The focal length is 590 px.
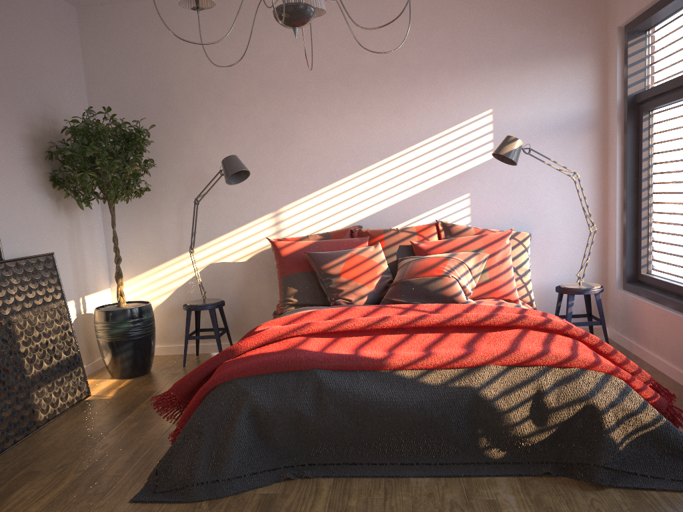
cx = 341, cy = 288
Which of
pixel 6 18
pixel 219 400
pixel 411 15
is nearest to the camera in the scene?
pixel 219 400

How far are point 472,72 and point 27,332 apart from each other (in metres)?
3.66

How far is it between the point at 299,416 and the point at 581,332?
1.41 meters

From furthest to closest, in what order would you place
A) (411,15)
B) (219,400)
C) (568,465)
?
(411,15), (219,400), (568,465)

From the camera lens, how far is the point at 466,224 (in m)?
4.79

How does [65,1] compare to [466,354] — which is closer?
[466,354]

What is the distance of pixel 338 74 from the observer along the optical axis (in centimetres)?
469

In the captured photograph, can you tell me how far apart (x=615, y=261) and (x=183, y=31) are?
387cm

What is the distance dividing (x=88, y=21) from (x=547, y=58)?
12.0 feet

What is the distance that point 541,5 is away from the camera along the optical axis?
4490 mm

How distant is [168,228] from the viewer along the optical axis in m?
5.00

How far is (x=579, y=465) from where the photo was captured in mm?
2475

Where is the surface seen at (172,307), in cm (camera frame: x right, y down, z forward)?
(-146, 16, 510)

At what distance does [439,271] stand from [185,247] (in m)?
2.29

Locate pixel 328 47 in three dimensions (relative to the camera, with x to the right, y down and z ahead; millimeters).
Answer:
(-103, -1903, 4665)

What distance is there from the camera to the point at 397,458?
268cm

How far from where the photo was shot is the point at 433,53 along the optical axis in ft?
15.1

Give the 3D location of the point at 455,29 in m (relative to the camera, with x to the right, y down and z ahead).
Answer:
(0.88, -2.01, 4.57)

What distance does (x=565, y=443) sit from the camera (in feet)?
8.44

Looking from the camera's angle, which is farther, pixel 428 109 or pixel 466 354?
pixel 428 109

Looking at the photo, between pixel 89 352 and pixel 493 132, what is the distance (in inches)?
144

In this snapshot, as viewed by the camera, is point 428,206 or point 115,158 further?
point 428,206

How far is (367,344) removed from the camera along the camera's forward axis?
2904 millimetres
